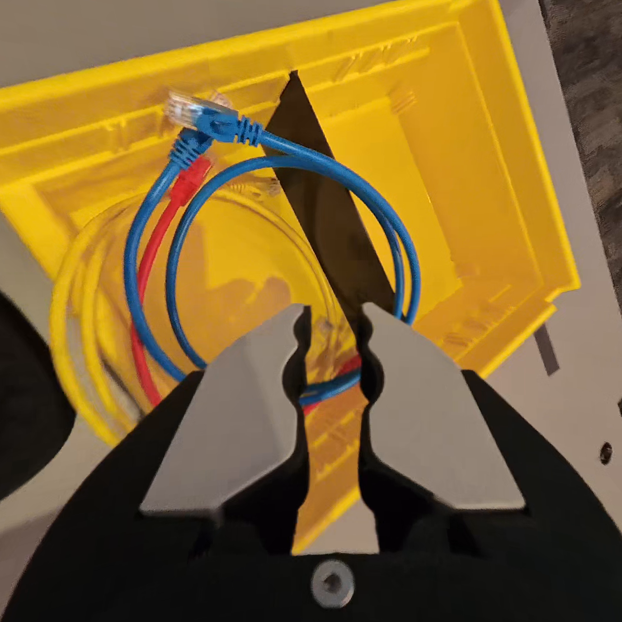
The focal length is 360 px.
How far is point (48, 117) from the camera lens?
148 mm

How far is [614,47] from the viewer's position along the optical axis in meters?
1.743

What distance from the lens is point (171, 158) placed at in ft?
0.557

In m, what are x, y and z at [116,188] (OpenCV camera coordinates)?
(-0.110, -0.069, 0.223)

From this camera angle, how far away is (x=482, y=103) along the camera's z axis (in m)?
0.259

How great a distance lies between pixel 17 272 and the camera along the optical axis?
0.217 metres

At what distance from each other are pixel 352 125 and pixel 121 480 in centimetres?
30.4

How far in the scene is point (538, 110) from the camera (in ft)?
1.316

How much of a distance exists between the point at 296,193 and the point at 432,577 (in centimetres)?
24.7

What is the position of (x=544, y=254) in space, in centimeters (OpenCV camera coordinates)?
(18.5, -4.4, 27.3)

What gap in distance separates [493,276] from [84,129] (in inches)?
11.95

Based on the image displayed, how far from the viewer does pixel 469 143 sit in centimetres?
28.0

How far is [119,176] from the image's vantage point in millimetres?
213

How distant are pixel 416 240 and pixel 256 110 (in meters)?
0.174

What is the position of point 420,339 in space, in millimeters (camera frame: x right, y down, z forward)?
(33, 9, 106)

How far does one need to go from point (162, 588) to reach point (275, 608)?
1.6 centimetres

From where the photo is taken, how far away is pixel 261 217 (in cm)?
26.9
